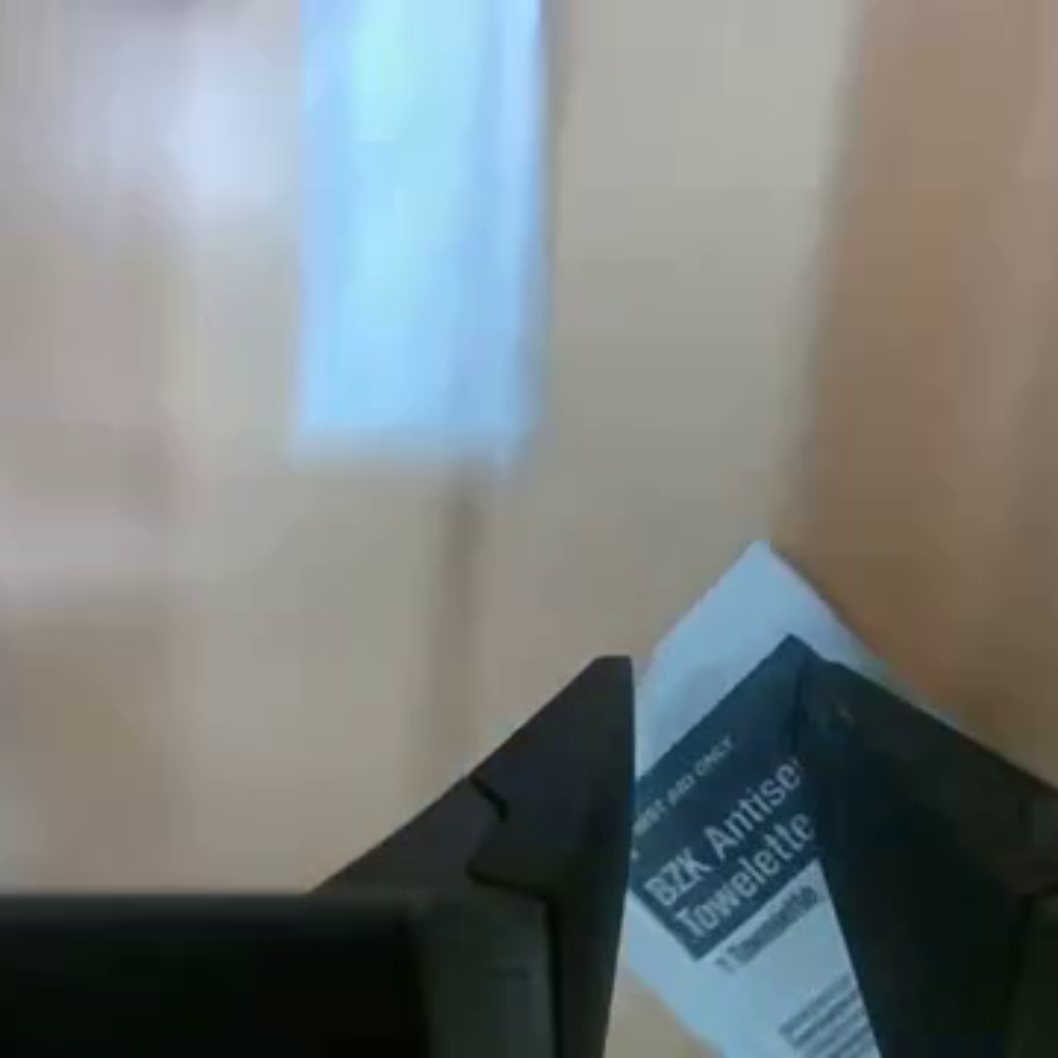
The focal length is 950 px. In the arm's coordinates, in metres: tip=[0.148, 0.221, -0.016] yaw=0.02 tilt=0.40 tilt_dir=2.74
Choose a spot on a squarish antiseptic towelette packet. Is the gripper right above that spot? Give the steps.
Squarish antiseptic towelette packet: at (753, 839)
Going straight down, the gripper lands at: (725, 695)
Gap right in the image ≈ 0.006 m
Gap up in the image ≈ -0.014 m
Image right, in the arm's axes = (cos(yaw), sin(yaw)) = (cos(0.02), sin(0.02)) = (1.000, 0.020)
Image up, in the arm's axes = (-sin(yaw), cos(yaw)) = (-0.020, 1.000)
Move = gap right * image right + gap up * image up = 0.006 * (1.000, 0.020) + (-0.014) * (-0.020, 1.000) = (0.006, -0.014) m
New position = tip + move = (0.148, 0.221) + (0.006, -0.014) = (0.154, 0.207) m
Distance to move = sqrt(0.006^2 + (-0.014)^2) = 0.015 m
Lined up (within 0.02 m)? 0.015 < 0.02, so yes
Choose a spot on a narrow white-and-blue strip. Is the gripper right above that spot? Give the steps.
Narrow white-and-blue strip: at (418, 218)
Going straight down, the gripper lands at: (725, 695)
Gap right in the image ≈ -0.032 m
Gap up in the image ≈ 0.052 m
Image right, in the arm's axes = (cos(yaw), sin(yaw)) = (cos(0.02), sin(0.02)) = (1.000, 0.020)
Image up, in the arm's axes = (-sin(yaw), cos(yaw)) = (-0.020, 1.000)
Move = gap right * image right + gap up * image up = -0.032 * (1.000, 0.020) + 0.052 * (-0.020, 1.000) = (-0.033, 0.051) m
New position = tip + move = (0.148, 0.221) + (-0.033, 0.051) = (0.115, 0.272) m
Distance to move = sqrt((-0.033)^2 + 0.051^2) = 0.061 m
Lined up (within 0.02 m)? 0.061 >= 0.02, so no
